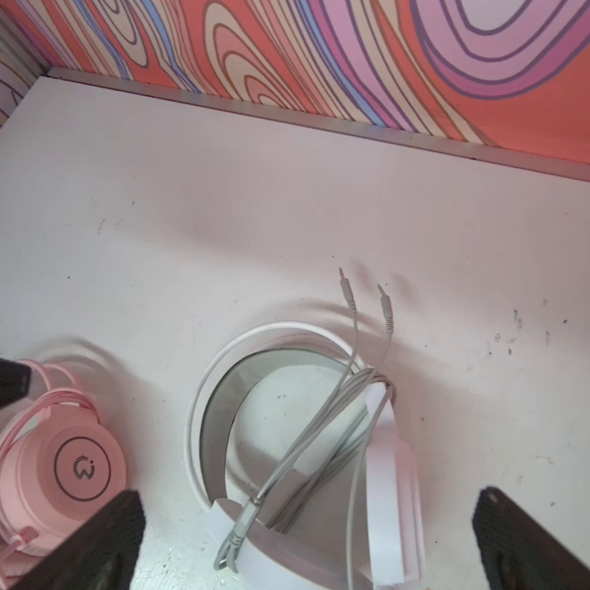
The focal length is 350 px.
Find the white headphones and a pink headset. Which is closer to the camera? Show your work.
White headphones: pixel (299, 586), depth ≈ 20.1 cm
Pink headset: pixel (54, 473), depth ≈ 27.3 cm
Compare the depths: 20.1 < 27.3
Closer to the camera: white headphones
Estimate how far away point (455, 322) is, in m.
0.328
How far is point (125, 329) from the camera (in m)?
0.401
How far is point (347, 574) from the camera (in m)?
0.203
